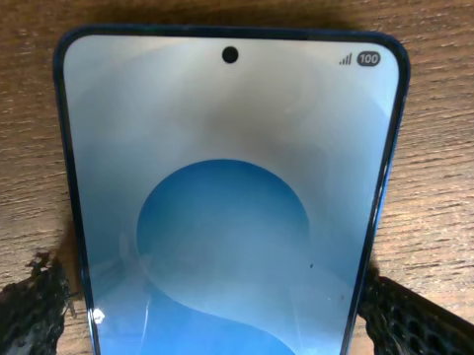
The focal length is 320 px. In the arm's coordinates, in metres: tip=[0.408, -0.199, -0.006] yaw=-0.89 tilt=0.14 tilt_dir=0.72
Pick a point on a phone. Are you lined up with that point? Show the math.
Phone: pixel (230, 123)
Going straight down, the gripper lands at: (217, 291)
Gap right in the image ≈ 0.004 m
Gap up in the image ≈ 0.051 m
Image right, in the arm's axes = (cos(yaw), sin(yaw)) = (cos(-0.89), sin(-0.89)) = (0.629, -0.777)
Image up, in the arm's axes = (-sin(yaw), cos(yaw)) = (0.777, 0.629)
Move = gap right × image right + gap up × image up = 0.004 × (0.629, -0.777) + 0.051 × (0.777, 0.629) = (0.042, 0.029) m
Target = tip + move = (0.408, -0.199) + (0.042, 0.029) = (0.450, -0.170) m
Distance to move = √(0.042² + 0.029²) = 0.051 m
Lined up (within 0.02 m)? 0.051 ≥ 0.02, so no
